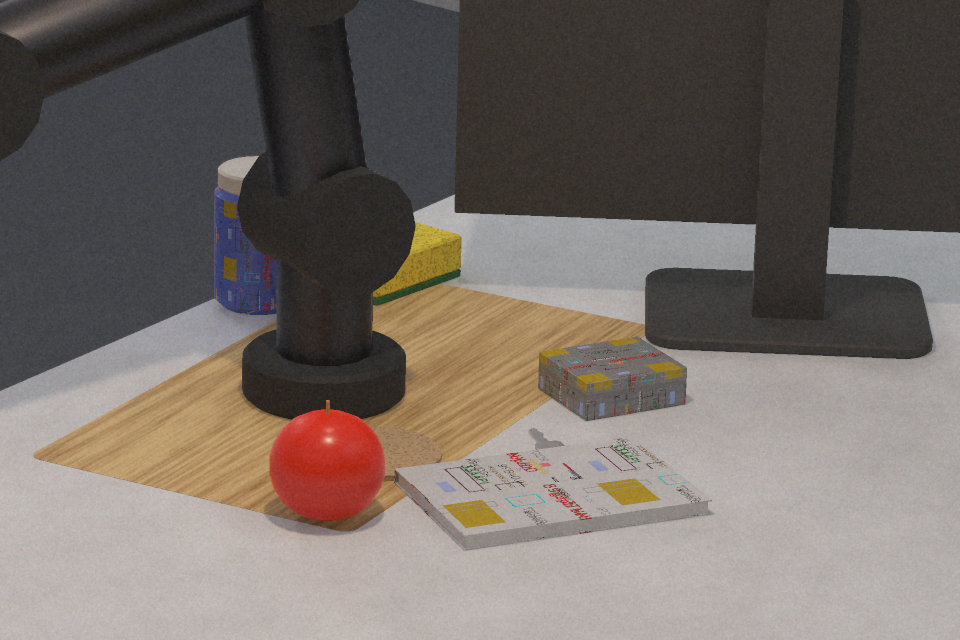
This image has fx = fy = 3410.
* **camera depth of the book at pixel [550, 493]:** 2.29 meters.
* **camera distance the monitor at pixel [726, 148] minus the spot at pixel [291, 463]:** 0.39 meters.
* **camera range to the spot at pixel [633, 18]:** 2.60 meters.
